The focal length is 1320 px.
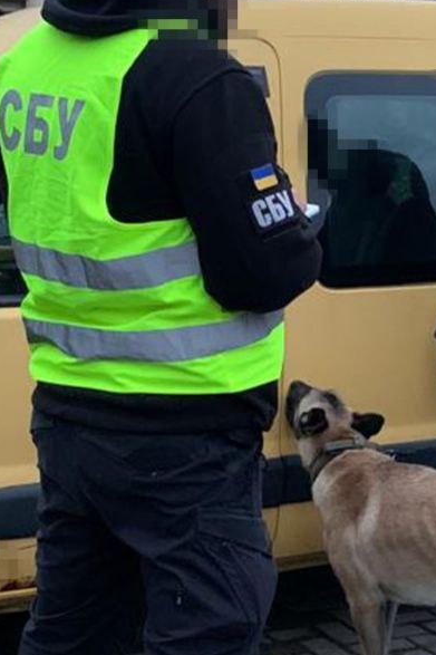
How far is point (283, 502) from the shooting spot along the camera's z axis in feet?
14.2

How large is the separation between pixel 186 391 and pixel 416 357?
7.17 feet

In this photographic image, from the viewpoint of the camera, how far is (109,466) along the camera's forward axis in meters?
2.52

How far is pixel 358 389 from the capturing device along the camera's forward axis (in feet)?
14.5

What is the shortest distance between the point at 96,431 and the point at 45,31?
800 millimetres

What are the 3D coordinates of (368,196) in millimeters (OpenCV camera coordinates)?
(507, -438, 4432)

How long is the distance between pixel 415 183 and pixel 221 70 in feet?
7.49

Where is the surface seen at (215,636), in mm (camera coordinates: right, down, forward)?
(-5, 590, 2493)

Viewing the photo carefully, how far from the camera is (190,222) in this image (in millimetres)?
2395

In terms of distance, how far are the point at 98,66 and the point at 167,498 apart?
807 mm

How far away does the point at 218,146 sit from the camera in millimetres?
2324

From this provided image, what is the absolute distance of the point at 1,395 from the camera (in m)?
3.90

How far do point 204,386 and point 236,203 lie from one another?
354mm

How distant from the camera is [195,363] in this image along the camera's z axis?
8.02 feet

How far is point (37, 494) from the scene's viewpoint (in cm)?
394

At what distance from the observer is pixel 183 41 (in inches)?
95.3

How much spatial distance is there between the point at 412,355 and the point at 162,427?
217 cm

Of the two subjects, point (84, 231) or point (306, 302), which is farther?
point (306, 302)

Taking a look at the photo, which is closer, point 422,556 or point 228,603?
point 228,603

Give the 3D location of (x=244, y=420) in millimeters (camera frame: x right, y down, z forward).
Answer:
(52, 178, 2527)

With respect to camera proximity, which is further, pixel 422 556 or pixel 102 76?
pixel 422 556
